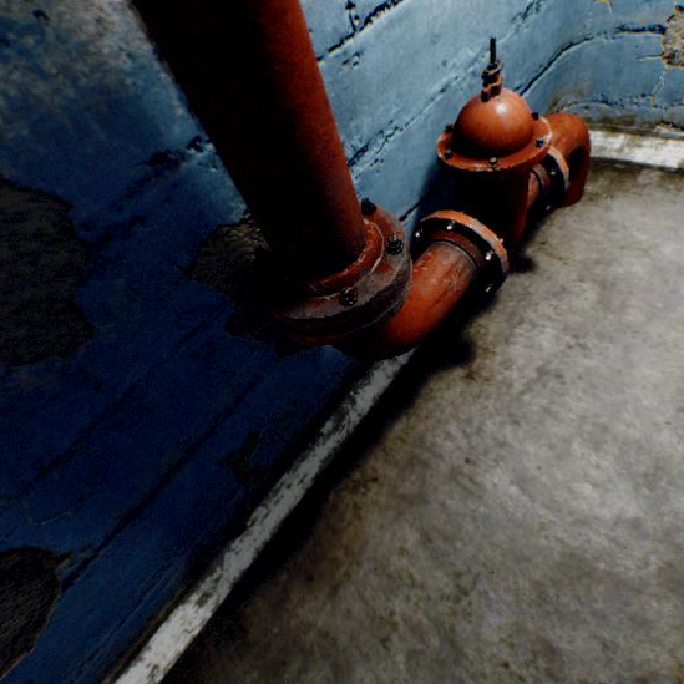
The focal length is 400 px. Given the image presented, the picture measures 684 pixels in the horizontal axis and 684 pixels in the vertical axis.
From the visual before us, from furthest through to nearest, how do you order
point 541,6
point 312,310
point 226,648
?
1. point 541,6
2. point 226,648
3. point 312,310

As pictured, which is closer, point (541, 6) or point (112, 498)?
point (112, 498)

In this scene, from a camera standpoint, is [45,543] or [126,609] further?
[126,609]

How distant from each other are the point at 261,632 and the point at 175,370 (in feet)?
3.34

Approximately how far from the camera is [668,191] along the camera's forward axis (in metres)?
1.98

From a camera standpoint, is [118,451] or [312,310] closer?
[312,310]

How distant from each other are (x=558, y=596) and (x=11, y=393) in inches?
60.3

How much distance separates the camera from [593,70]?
1.98 meters

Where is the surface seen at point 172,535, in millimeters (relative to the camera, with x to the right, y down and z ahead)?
(-519, 589, 1280)

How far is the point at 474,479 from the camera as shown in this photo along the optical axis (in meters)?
1.50

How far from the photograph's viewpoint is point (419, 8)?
1085 millimetres

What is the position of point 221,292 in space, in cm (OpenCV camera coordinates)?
(-30, -13, 102)

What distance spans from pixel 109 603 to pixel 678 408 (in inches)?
77.6

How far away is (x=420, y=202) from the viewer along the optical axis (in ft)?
4.97

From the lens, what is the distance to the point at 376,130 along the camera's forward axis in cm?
117

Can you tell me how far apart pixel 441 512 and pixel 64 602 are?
1141 millimetres

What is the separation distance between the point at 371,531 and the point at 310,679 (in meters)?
0.46

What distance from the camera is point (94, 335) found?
2.74 feet

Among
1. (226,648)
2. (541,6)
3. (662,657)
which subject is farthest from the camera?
(541,6)

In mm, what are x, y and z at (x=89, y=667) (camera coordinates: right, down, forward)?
(-744, 955, 1259)

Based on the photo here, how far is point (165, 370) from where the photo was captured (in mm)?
997

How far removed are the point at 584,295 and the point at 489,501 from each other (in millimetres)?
1037

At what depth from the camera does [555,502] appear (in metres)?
1.38
